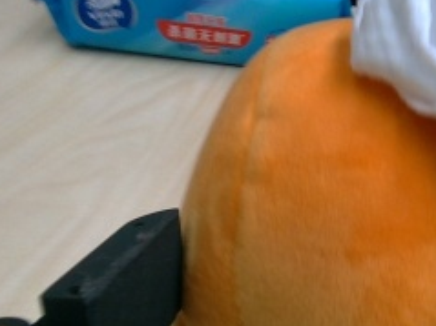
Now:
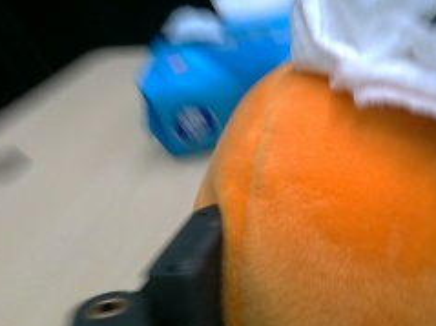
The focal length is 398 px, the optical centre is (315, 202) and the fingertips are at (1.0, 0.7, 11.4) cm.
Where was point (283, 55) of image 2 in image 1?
out of view
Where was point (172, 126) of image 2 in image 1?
[75, 3]
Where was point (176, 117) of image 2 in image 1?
out of view
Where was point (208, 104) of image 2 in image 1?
out of view
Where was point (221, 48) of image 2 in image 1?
out of view
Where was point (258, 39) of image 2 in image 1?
out of view
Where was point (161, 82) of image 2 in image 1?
out of view
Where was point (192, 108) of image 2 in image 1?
out of view
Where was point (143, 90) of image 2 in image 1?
out of view
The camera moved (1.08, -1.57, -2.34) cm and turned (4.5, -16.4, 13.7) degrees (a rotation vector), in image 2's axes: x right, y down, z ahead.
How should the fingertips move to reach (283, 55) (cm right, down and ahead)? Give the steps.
Same point in image 1: out of view, so can't triangulate
Depth by eye ~ 29.2 cm
Right of the camera = (x - centre x) * depth / focal length = (283 - 315) * 29.2 / 398 = -2.3 cm
Down from the camera = (y - centre y) * depth / focal length = (55 - 202) * 29.2 / 398 = -10.8 cm
From the fingertips = (right, down, depth) - fingertips = (-2.3, -10.8, 29.2) - (1.0, 0.7, 11.4) = (-3.3, -11.5, 17.8) cm
Would closing now pinch that exact spot? no
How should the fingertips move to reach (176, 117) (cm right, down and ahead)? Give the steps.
Same point in image 1: out of view, so can't triangulate
Depth by eye ~ 30.5 cm
Right of the camera ~ -10.8 cm
Down from the camera ~ -6.6 cm
From the fingertips = (right, down, depth) - fingertips = (-10.8, -6.6, 30.5) - (1.0, 0.7, 11.4) = (-11.8, -7.3, 19.1) cm
Would closing now pinch that exact spot? no
